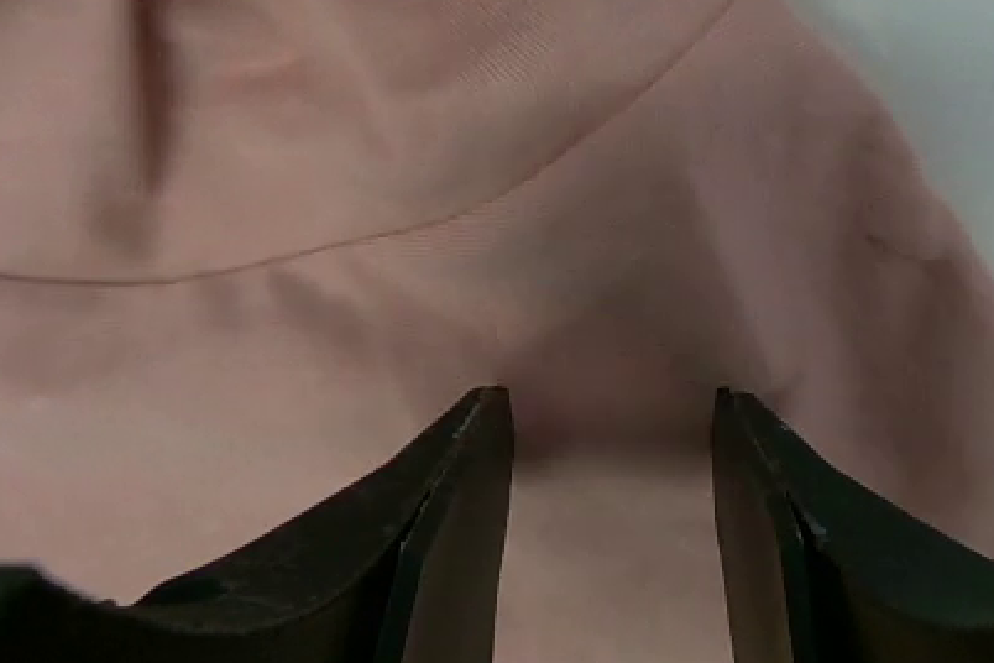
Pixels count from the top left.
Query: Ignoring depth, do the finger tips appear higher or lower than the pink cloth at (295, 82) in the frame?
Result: lower
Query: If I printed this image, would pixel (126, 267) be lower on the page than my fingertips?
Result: no
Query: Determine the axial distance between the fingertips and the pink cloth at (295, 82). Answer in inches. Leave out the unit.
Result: 1.6
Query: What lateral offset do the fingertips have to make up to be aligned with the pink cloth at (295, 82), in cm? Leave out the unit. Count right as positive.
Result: -4.9
